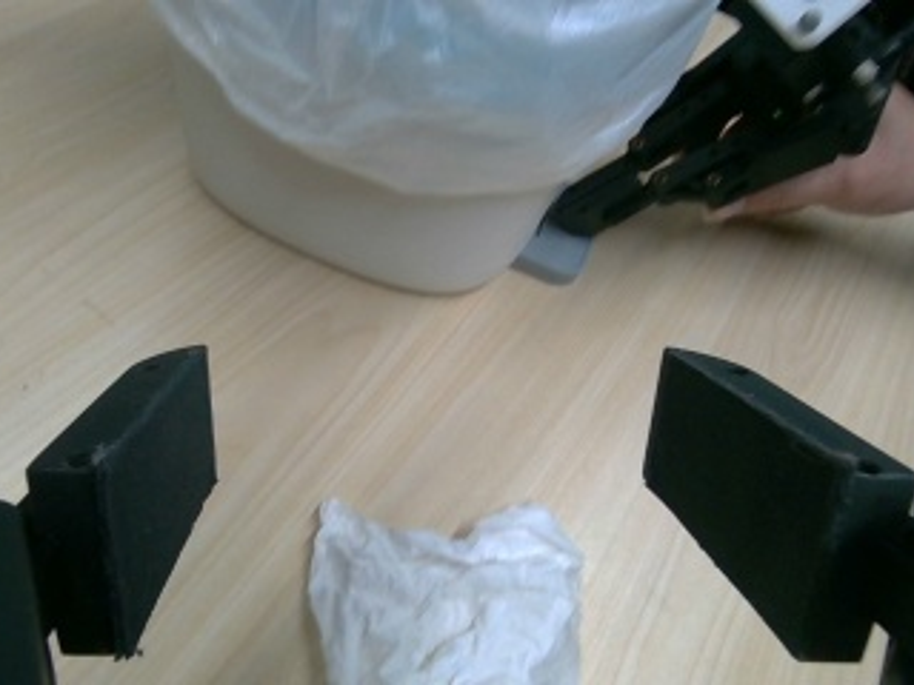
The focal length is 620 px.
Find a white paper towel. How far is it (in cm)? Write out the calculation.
Pixel: (441, 609)
Edges: (309, 591), (578, 598)
Size in the image = √((578 − 309)² + (598 − 591)²) = 269 px
Physical size ≈ 9.8 cm
Distance = focal length × physical size ÷ size in the image = 620 × 9.8 ÷ 269 = 22.6 cm
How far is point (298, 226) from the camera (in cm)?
27.9
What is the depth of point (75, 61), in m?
0.348
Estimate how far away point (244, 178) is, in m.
0.272
